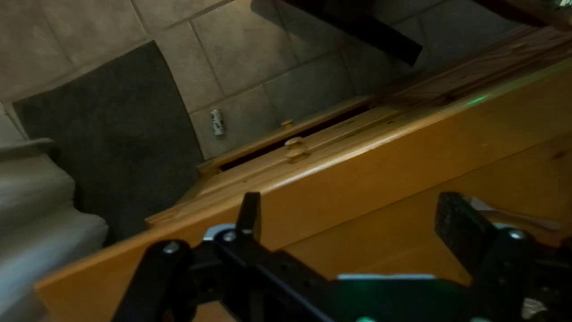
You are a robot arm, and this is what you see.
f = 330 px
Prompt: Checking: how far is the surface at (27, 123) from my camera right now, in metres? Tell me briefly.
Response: Looks like 1.20 m.

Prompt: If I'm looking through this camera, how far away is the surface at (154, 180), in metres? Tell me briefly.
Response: Maybe 1.25 m.

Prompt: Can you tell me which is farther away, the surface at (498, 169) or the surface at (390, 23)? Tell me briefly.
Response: the surface at (390, 23)

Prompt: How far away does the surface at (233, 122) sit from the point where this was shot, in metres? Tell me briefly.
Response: 1.24 m from the camera.

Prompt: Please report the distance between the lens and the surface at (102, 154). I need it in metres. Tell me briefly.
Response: Approximately 1.23 m.

